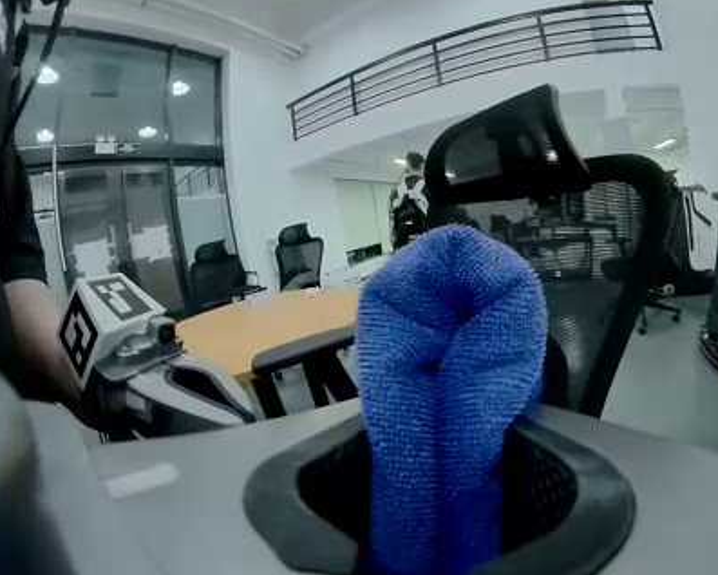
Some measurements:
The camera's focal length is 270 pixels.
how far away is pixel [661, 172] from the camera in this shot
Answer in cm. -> 18.2 centimetres
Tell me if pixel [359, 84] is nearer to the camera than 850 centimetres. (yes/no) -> yes
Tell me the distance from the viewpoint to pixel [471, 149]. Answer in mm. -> 457 millimetres
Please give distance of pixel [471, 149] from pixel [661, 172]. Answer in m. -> 0.342 metres
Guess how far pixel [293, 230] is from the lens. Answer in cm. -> 258.1 centimetres
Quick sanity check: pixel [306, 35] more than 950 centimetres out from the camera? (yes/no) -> no
